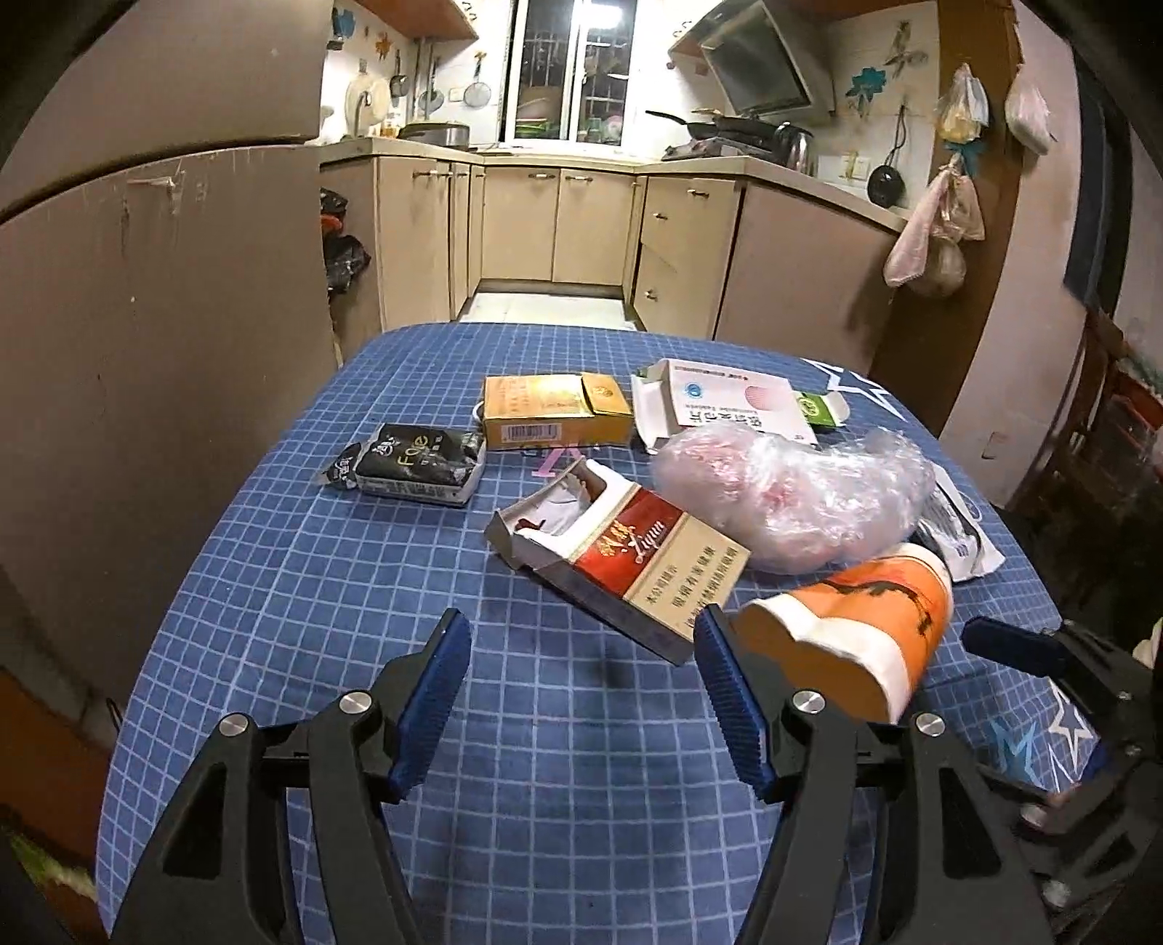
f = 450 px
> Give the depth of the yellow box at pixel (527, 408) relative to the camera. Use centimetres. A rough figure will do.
26 cm
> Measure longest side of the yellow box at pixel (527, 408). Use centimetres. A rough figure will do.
9 cm
